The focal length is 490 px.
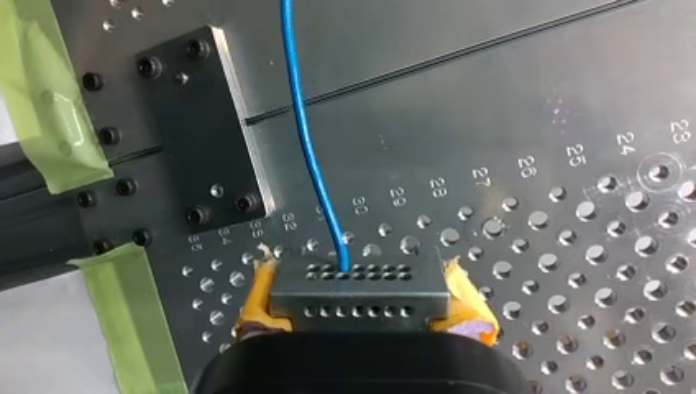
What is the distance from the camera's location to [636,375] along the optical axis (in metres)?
0.225

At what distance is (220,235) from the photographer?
0.893ft

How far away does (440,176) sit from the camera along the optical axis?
0.232 metres

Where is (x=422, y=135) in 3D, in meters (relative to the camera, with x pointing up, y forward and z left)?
(0.035, 0.231, -0.034)

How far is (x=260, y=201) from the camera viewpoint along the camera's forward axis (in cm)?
25.6

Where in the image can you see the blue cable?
[309,148]

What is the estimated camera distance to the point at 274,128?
0.824ft

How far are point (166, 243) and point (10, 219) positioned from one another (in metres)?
0.125

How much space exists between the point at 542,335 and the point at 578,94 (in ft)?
0.362

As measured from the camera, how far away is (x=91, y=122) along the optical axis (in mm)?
281

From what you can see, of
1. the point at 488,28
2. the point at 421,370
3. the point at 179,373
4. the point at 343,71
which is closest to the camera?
the point at 421,370

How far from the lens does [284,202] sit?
0.845ft

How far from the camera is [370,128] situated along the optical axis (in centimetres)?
23.7

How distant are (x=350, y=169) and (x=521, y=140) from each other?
0.080 metres

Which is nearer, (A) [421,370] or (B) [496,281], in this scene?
(A) [421,370]

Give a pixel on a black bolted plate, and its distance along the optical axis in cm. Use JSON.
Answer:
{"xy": [196, 140], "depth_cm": 26.1}

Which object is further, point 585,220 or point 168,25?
point 168,25

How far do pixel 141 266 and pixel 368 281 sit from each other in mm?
221

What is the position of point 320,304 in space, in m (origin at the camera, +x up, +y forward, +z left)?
(-0.021, 0.110, 0.006)
